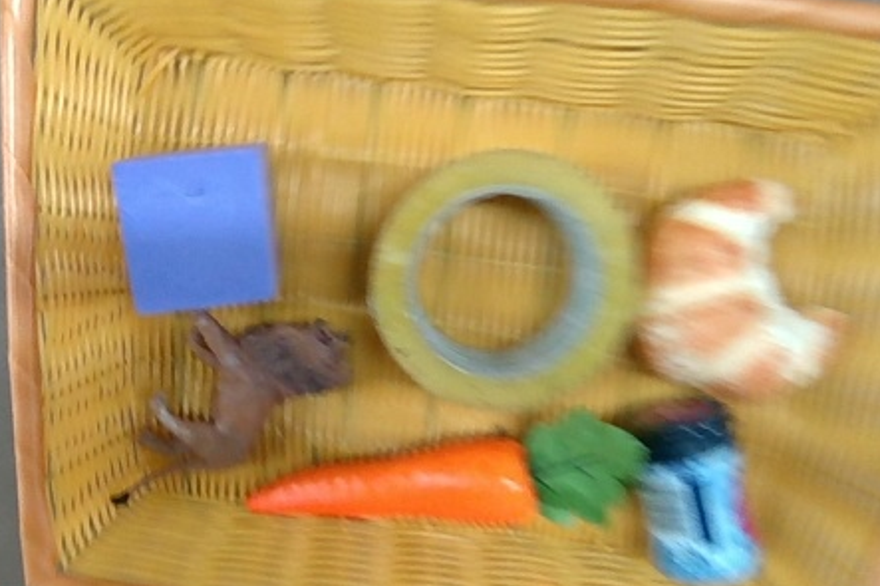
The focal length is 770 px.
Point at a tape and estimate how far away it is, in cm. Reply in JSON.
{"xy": [527, 374], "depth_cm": 33.6}
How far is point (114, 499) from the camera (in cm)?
38.1
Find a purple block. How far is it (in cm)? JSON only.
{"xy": [195, 209], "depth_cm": 30.9}
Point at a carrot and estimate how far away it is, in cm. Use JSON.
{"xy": [469, 479], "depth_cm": 36.3}
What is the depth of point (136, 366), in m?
0.387
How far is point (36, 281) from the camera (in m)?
0.320
